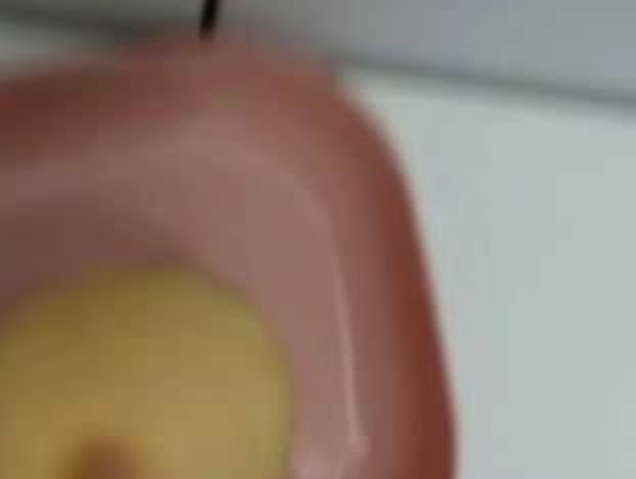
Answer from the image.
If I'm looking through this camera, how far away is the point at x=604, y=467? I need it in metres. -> 0.353 m
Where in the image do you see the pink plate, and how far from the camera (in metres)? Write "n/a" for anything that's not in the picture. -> x=377, y=326, 0.355 m
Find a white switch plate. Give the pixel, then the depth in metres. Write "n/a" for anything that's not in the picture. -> n/a
